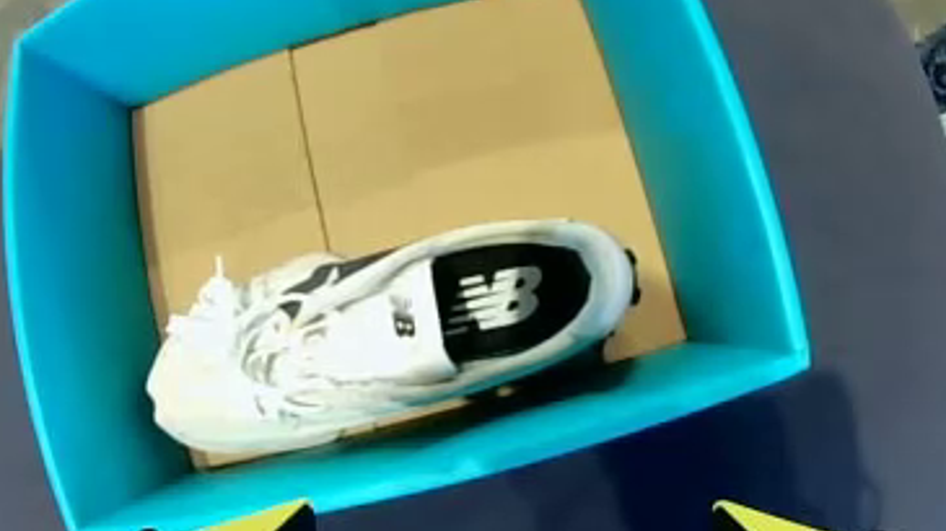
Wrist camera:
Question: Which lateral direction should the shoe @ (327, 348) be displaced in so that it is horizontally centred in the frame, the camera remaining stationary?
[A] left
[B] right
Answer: B

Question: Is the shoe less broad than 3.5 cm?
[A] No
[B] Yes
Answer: A

